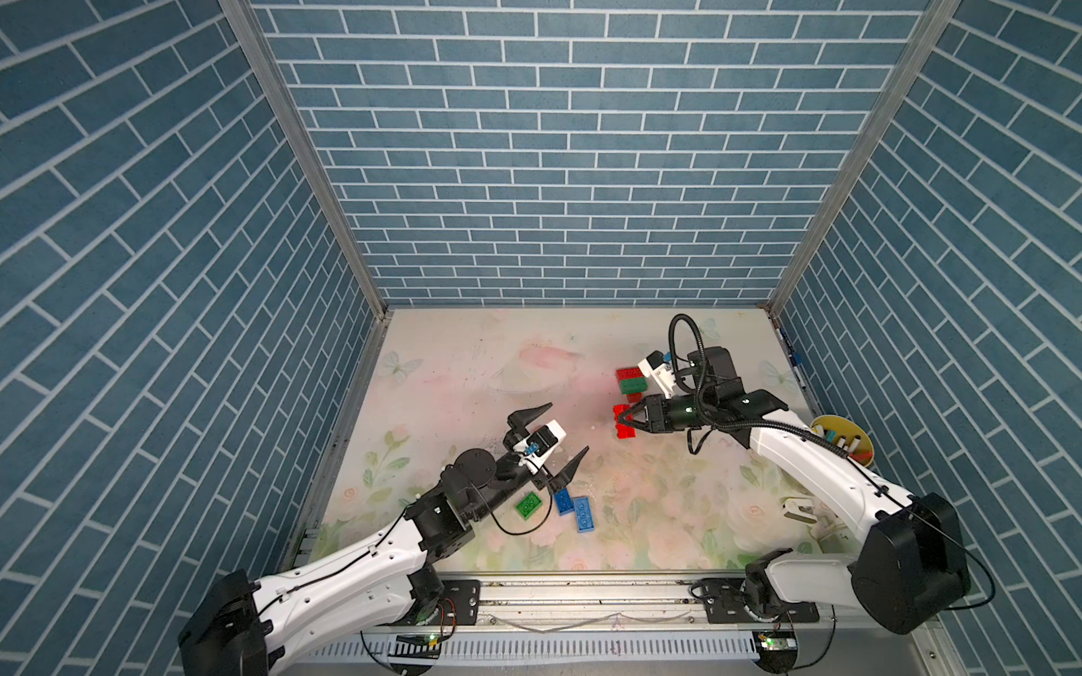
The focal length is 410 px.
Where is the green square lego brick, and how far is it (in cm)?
(527, 507), 85.2 cm
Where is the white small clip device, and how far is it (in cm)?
(794, 507), 84.4 cm
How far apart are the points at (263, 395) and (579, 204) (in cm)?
77.8
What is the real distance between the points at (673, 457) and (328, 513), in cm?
74.9
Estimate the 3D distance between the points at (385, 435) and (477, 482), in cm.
52.4
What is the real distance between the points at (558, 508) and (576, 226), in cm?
66.9
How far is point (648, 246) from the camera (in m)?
1.106
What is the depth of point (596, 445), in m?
0.967
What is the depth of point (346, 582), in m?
0.481
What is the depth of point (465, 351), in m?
1.134
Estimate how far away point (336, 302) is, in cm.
104.8
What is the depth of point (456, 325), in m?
1.206
